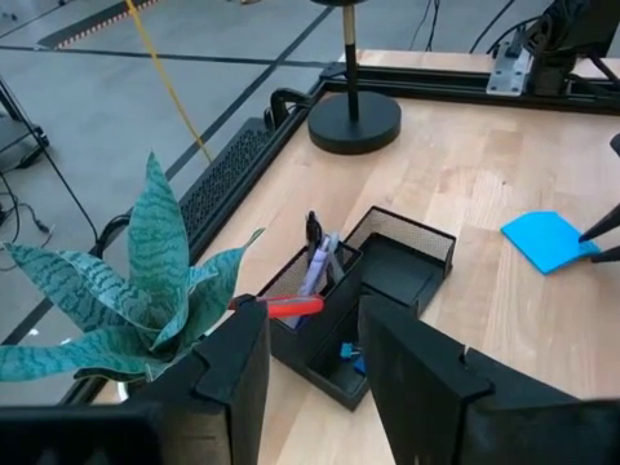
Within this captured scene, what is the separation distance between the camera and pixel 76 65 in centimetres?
352.2

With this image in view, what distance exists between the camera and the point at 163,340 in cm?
28.9

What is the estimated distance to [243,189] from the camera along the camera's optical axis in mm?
622

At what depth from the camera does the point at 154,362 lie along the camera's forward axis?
11.40 inches

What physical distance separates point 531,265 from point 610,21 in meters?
0.36

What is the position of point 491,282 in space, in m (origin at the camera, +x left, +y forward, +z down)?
(-0.199, 0.481, 0.055)

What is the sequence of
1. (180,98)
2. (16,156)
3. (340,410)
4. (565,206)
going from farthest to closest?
(180,98) → (16,156) → (565,206) → (340,410)

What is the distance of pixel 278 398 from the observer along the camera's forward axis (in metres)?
0.41

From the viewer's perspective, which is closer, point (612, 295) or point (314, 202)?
point (612, 295)

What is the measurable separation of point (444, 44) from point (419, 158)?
2562 mm

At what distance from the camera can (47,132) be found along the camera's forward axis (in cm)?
271.2

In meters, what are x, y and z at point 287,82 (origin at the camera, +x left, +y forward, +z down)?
(0.158, 2.792, -1.003)

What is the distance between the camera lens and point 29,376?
23.3 centimetres

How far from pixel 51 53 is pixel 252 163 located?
14.169 feet

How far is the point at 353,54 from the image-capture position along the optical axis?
2.062ft

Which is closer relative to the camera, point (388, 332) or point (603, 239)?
point (388, 332)

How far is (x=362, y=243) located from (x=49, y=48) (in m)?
4.70

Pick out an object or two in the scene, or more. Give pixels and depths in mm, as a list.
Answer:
- tiny blue block (349, 351): 430 mm
